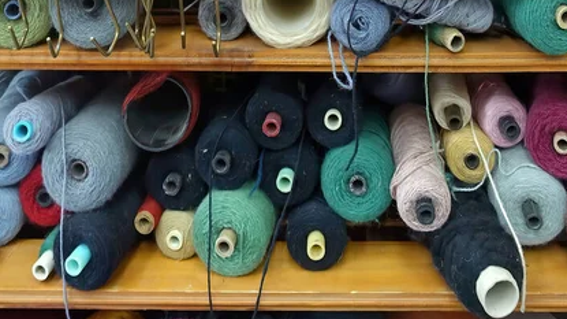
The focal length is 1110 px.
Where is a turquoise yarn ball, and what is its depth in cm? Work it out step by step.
Pixel: (362, 174)
Edge pixels: (347, 219), (377, 114)
Size in pixels = √((377 - 347)² + (219 - 114)²) = 109 px
True size ≈ 15.7 cm
Distance = focal length · true size / size in pixels = 1110 · 15.7 / 109 = 159.9 cm
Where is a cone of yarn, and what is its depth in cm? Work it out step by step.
Pixel: (417, 171)
Edge pixels: (405, 104), (428, 230)
Size in pixels = √((428 - 405)² + (230 - 104)²) = 128 px
True size ≈ 18.1 cm
Distance = focal length · true size / size in pixels = 1110 · 18.1 / 128 = 157.0 cm
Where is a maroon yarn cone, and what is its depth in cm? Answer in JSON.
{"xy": [563, 125], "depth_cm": 157.0}
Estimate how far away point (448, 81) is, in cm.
163.5
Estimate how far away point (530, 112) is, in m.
1.599
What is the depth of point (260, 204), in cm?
160.5
